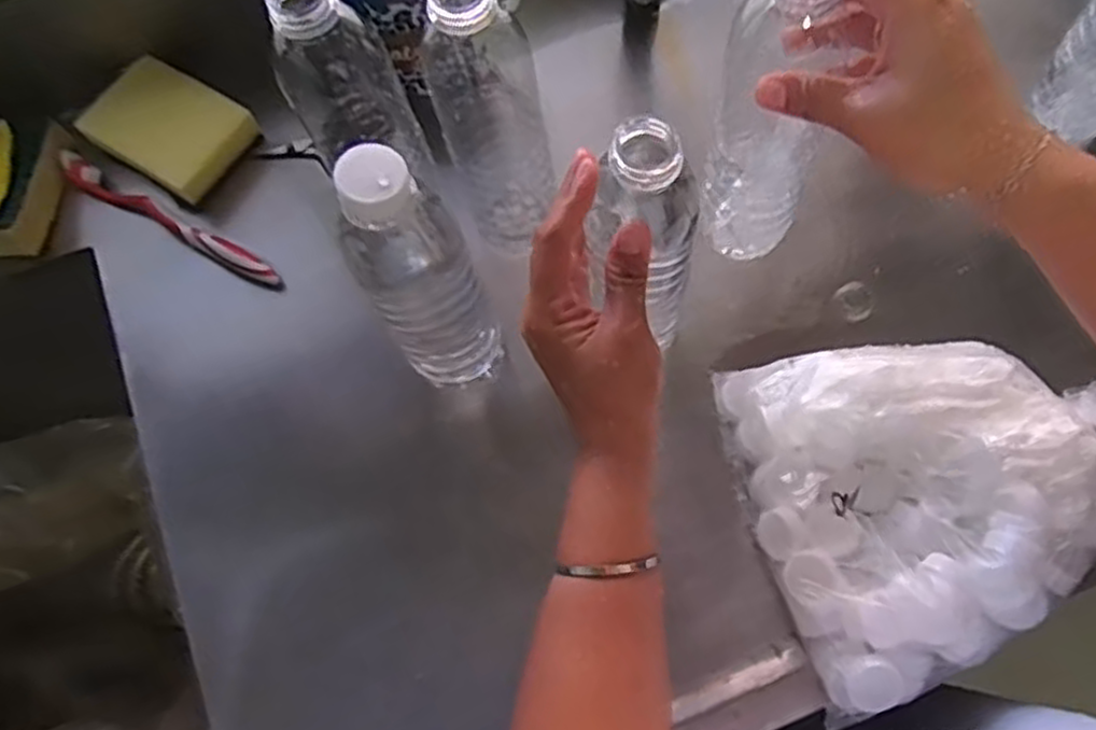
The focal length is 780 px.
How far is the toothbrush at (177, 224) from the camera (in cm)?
55.4
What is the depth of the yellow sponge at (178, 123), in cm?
56.2
